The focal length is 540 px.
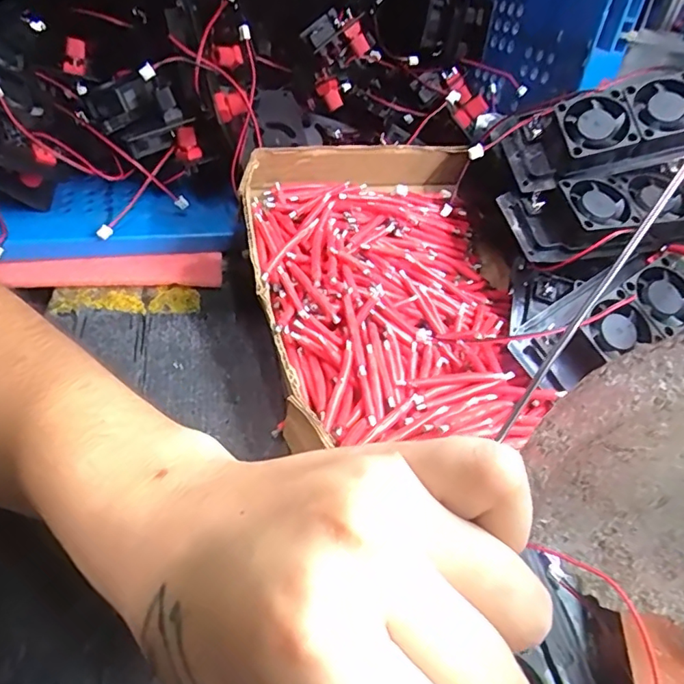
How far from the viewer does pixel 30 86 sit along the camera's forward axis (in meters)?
0.38

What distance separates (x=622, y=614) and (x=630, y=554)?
26 mm

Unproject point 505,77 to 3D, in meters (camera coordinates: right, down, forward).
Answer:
(0.153, -0.247, 0.503)

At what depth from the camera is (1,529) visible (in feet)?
0.74

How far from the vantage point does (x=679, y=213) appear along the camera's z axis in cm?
32.2

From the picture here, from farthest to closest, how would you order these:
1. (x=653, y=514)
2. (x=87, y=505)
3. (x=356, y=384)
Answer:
(x=356, y=384) > (x=653, y=514) > (x=87, y=505)

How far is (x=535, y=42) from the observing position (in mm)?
482

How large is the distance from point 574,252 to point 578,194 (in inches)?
1.36

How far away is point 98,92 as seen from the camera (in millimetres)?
406

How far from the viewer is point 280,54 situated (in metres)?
0.50

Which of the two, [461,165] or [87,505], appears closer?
[87,505]

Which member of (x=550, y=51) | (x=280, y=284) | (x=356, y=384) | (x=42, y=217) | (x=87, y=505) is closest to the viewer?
(x=87, y=505)

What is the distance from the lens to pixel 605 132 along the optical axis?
32.0 centimetres

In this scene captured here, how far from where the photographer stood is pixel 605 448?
7.16 inches

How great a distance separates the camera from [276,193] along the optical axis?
36.9 centimetres

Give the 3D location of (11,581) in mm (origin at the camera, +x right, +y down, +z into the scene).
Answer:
(-133, 96, 217)

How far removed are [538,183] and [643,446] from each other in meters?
0.21

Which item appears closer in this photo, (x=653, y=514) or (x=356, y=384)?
(x=653, y=514)

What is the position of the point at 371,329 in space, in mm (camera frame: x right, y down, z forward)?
(17, -7, 313)

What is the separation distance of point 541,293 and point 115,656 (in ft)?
0.98

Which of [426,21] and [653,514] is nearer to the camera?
[653,514]

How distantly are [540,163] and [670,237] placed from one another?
8.9cm

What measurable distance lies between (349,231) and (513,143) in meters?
0.12
